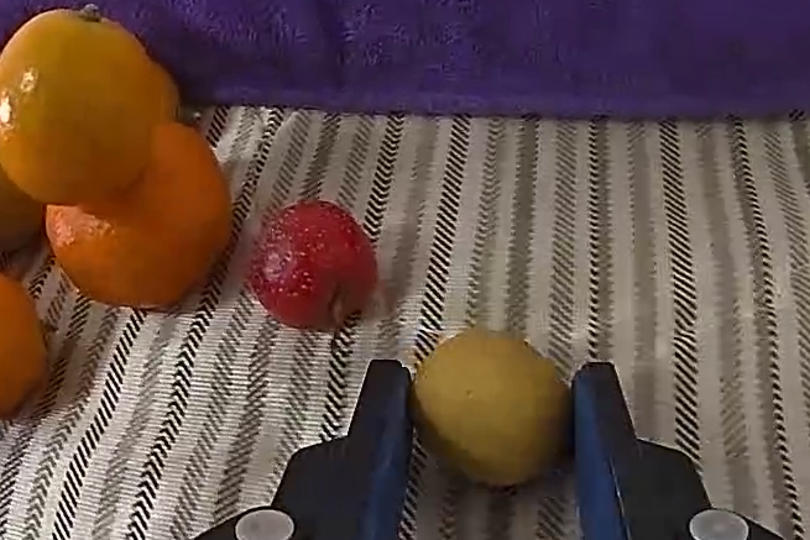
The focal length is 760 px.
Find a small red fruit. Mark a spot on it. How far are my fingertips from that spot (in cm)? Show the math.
Where the fingertips would meet: at (498, 400), depth ≈ 12.9 cm
Small red fruit: at (314, 273), depth ≈ 13.2 cm
Forward = object depth - fingertip depth = 13.2 - 12.9 = 0.3 cm
Right of the fingertips ≈ -3.3 cm
Down from the fingertips ≈ -2.2 cm
Straight-line distance = √(forward² + right² + down²) = √(0.3² + (-3.3)² + (-2.2)²) = 4.0 cm
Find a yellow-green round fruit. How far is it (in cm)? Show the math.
Position in the image: (492, 407)
Edges: (443, 457), (543, 357)
Size in pixels = √((543 - 443)² + (457 - 357)²) = 141 px
Physical size ≈ 2.2 cm
Depth = focal length × physical size / size in pixels = 760 × 2.2 / 141 = 11.9 cm
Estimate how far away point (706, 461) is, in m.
0.121
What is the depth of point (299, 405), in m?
0.134
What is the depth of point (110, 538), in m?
0.115
